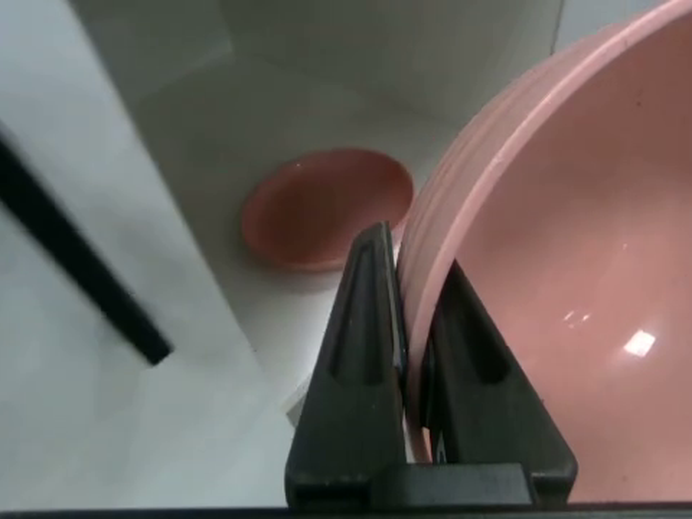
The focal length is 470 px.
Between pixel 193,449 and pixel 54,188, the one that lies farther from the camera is pixel 193,449.
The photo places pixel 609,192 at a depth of 144 millimeters.
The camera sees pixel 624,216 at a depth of 149 millimeters.
